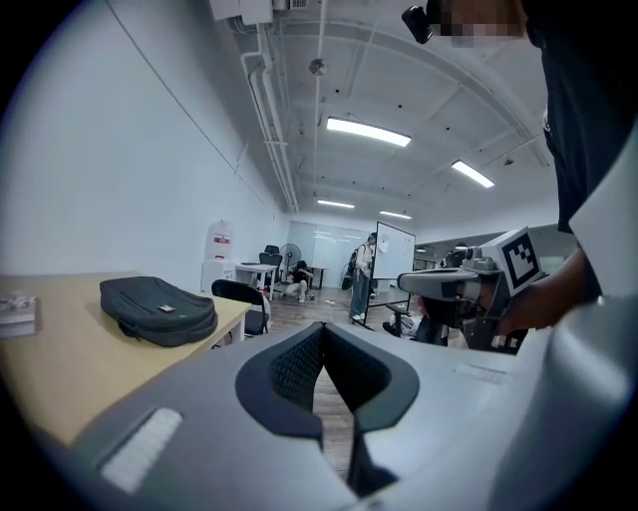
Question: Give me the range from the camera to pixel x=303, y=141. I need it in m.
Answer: about 2.92 metres

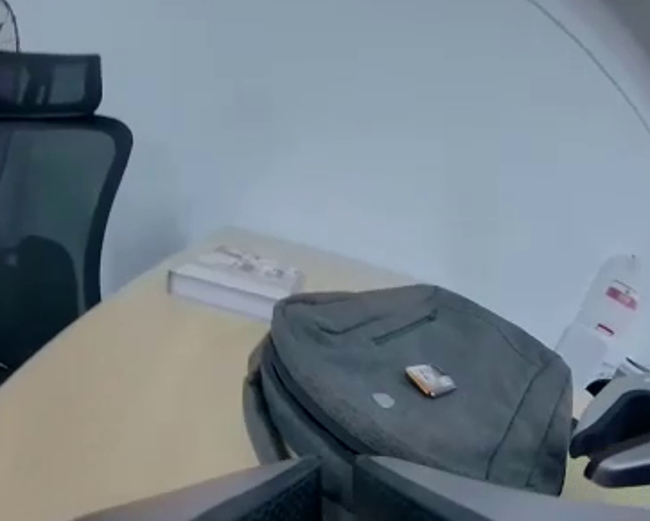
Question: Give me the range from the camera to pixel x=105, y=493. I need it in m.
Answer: about 0.10 metres

